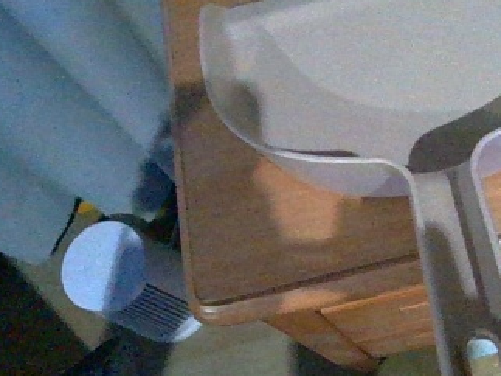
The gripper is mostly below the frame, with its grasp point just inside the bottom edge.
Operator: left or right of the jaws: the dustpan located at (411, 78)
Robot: right
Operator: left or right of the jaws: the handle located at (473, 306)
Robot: right
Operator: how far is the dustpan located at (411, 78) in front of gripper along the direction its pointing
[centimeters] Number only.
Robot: 26.1
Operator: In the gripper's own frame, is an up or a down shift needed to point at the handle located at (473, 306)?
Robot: down
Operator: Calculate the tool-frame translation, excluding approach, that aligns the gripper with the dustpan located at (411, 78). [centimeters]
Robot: right: 4.0, down: 2.7
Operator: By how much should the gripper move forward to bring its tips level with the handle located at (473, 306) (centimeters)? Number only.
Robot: 10.9
